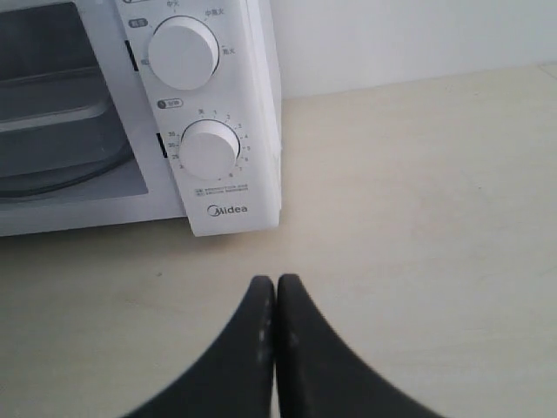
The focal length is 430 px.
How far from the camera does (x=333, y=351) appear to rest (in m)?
0.079

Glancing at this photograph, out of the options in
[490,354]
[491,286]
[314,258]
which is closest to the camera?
[490,354]

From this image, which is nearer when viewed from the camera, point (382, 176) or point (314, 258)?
point (314, 258)

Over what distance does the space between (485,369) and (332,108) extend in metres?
0.428

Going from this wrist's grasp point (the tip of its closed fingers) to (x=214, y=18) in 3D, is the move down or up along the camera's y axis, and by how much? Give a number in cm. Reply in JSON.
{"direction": "up", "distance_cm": 14.5}

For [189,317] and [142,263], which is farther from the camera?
[142,263]

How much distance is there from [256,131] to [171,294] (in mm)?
156

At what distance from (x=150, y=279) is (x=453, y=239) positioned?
0.876ft

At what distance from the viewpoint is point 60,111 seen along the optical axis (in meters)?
0.426

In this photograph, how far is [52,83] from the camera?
514 millimetres

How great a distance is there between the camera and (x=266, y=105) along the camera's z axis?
35.9cm

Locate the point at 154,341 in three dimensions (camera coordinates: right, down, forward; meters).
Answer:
(-0.093, 0.115, 0.327)

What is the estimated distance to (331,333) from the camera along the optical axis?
0.284 ft

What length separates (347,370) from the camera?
0.238 ft

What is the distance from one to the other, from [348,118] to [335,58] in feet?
0.369

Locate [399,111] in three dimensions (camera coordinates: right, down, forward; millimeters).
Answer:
(168, -109, 588)

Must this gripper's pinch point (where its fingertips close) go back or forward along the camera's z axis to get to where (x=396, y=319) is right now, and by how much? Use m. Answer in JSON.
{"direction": "forward", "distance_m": 0.192}

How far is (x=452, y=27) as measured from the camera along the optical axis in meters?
0.616

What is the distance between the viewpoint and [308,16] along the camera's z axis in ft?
2.000

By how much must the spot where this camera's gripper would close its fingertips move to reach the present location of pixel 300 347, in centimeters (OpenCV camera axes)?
(0.5, -0.2, -3.9)

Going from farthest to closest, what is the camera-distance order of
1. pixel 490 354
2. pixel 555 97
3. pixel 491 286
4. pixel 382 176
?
pixel 555 97 > pixel 382 176 > pixel 491 286 > pixel 490 354

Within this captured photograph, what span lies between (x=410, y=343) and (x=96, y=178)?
32.5 cm

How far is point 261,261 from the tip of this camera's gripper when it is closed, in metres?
0.264

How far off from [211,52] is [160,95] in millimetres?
56

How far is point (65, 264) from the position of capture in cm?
41.8

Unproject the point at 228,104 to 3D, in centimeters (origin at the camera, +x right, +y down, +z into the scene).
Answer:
(-3.6, -6.4, 32.0)

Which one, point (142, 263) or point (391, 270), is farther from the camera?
point (142, 263)
